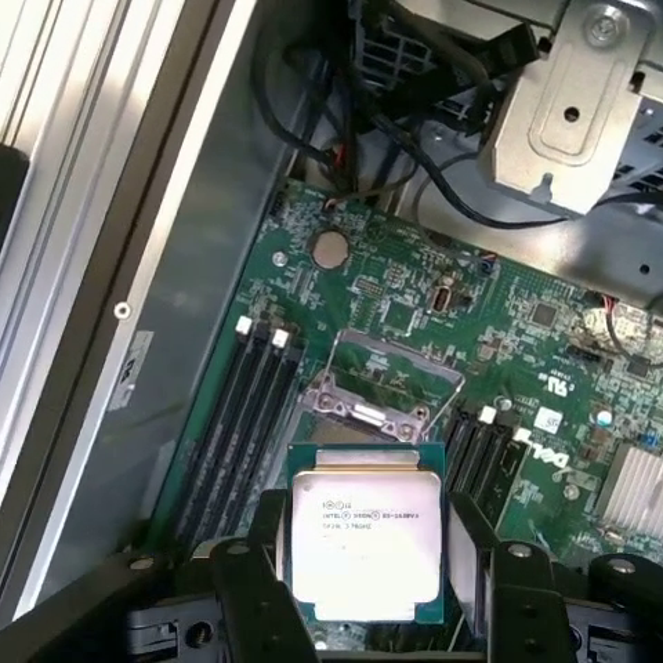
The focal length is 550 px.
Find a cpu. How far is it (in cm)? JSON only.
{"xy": [368, 532], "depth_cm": 13.7}
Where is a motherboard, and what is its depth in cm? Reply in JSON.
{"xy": [535, 346], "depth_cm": 29.7}
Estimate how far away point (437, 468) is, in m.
0.15
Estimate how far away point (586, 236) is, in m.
0.31
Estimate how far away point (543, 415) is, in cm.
29.7
